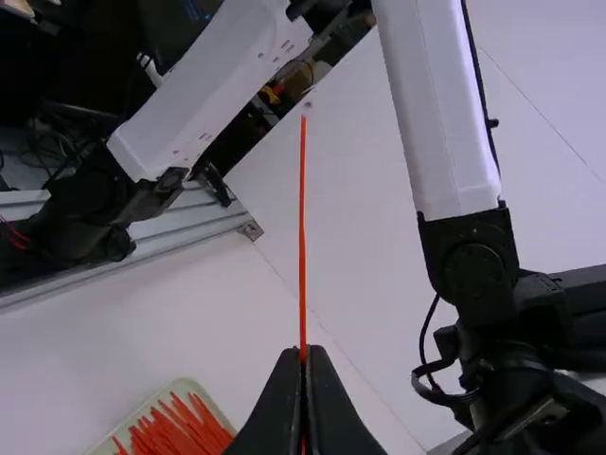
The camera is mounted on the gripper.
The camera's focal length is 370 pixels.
How much farther into the scene does the spot at [320, 90] lie than the spot at [147, 438]?
A. 15.1 in
B. 7.5 in

A

The spot at [31, 248] or the spot at [359, 98], farther from camera?
A. the spot at [31, 248]
B. the spot at [359, 98]

B

Is the spot at [294, 329] more in the foreground than the spot at [162, 365]?
A. No
B. Yes

A

Find the distance between the spot at [162, 365] and the spot at [60, 283].
A. 4.1 in
B. 2.0 in
C. 5.9 in
D. 2.9 in

C

The spot at [60, 283] is how far from the camera?
A. 9.9 in
B. 15.8 in

B

